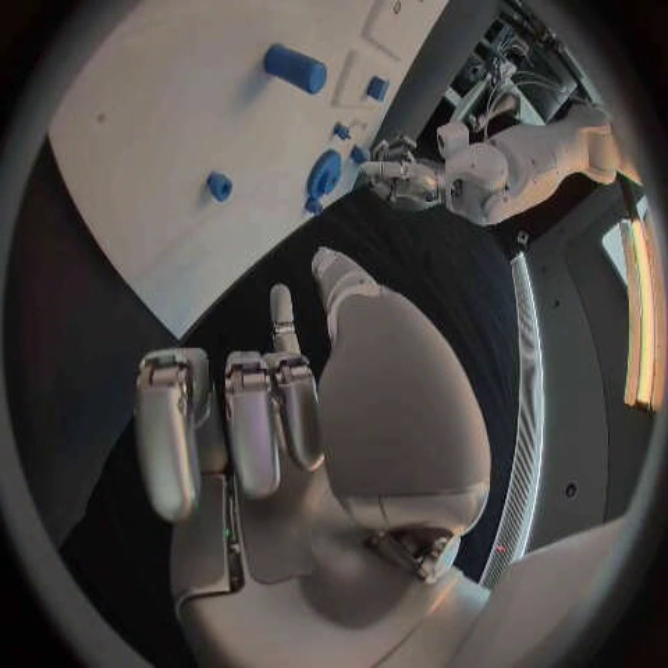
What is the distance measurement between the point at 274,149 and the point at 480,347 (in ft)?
4.178

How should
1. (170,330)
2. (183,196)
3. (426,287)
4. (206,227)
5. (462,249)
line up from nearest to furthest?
(183,196), (206,227), (170,330), (426,287), (462,249)

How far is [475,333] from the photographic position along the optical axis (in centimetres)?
93.5

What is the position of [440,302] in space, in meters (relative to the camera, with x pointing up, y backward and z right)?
(0.130, -0.891, 0.594)

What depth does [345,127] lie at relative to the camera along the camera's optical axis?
0.557 feet

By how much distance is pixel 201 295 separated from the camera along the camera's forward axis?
0.566 feet

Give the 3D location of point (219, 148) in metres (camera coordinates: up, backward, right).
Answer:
(0.091, -0.082, -0.067)

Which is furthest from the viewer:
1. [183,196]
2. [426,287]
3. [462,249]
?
[462,249]

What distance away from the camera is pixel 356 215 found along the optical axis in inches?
34.10

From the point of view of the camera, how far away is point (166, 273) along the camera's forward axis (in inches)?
4.28

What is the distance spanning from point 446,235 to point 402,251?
1.849ft

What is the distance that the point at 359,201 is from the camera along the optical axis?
2.976ft

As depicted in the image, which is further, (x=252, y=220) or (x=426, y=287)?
(x=426, y=287)

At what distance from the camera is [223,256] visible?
168 mm

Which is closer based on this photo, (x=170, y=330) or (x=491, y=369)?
(x=170, y=330)

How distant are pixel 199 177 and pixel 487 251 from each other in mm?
2155

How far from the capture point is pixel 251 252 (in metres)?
0.214

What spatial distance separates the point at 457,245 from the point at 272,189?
1477 mm

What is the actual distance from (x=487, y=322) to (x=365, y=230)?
994 millimetres

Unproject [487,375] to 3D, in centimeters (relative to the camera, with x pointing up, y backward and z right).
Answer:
(-20.4, -88.7, 96.5)

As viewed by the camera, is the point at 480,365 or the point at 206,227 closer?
the point at 206,227

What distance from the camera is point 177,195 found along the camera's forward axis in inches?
3.08
